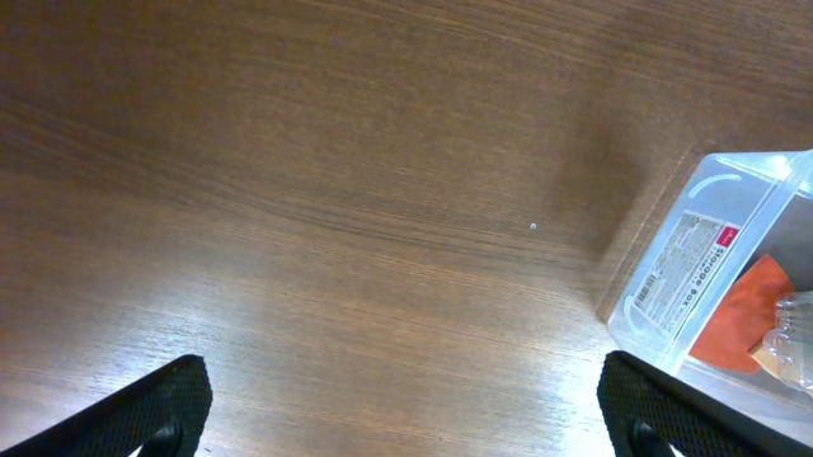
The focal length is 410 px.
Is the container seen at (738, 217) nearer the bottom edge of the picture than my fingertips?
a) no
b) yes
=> a
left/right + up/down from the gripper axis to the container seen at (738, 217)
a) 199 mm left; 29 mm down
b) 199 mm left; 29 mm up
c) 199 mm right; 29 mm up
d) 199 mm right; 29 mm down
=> d
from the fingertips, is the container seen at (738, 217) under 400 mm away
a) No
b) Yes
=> b
